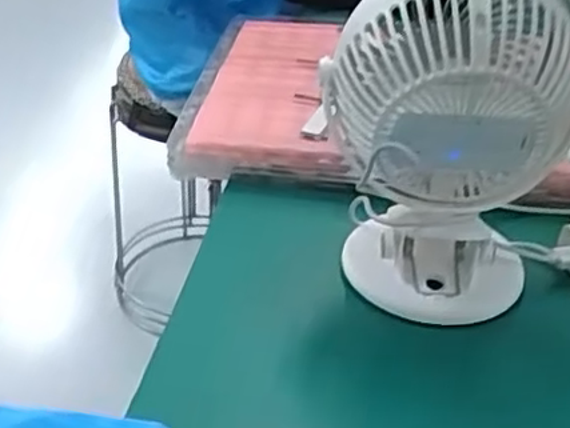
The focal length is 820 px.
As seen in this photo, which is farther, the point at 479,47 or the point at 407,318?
the point at 407,318

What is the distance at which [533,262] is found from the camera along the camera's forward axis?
1.797ft

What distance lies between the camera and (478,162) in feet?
1.571

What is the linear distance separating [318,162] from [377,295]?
0.143 m

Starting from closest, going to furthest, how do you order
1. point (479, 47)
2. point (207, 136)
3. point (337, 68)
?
point (479, 47) → point (337, 68) → point (207, 136)

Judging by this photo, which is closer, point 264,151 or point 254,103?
point 264,151

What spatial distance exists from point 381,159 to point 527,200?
0.168m

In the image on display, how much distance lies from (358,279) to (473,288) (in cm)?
7.2

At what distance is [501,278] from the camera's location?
52.8 centimetres

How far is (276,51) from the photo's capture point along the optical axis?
2.527 feet

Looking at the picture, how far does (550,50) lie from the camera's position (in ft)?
1.548

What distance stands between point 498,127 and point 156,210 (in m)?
1.454

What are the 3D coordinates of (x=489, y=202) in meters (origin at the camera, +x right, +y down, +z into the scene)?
(0.123, -0.007, 0.500)

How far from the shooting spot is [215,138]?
0.635 meters

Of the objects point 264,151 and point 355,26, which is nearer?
point 355,26

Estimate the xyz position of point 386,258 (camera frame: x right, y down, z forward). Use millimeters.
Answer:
(65, 28, 530)

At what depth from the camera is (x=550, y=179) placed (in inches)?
24.05

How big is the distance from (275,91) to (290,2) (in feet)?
1.095

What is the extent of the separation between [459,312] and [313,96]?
0.837 ft

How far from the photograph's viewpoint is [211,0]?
108.1 centimetres

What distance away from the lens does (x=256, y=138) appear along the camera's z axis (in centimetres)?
64.7

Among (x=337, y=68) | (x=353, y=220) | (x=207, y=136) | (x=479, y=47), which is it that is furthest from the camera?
(x=207, y=136)

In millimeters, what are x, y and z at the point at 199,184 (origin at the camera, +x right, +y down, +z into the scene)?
(-178, -61, 1700)
